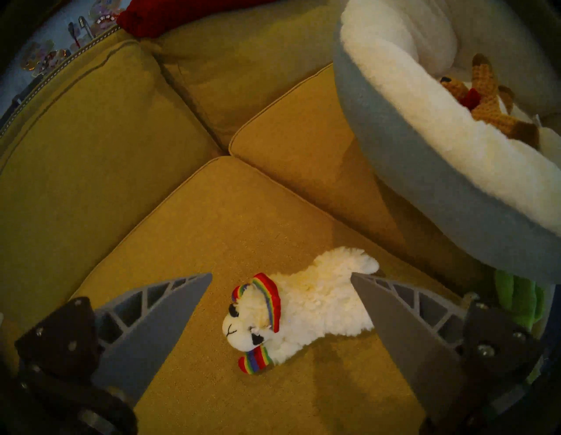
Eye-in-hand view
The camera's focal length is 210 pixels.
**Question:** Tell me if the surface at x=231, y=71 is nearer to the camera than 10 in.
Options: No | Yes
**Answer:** No

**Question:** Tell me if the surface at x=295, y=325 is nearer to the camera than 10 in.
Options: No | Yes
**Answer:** Yes

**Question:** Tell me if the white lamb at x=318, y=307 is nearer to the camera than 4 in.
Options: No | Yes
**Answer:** No

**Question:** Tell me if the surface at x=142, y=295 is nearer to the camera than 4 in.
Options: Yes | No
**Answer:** Yes

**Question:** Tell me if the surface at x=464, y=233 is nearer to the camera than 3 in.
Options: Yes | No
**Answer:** No

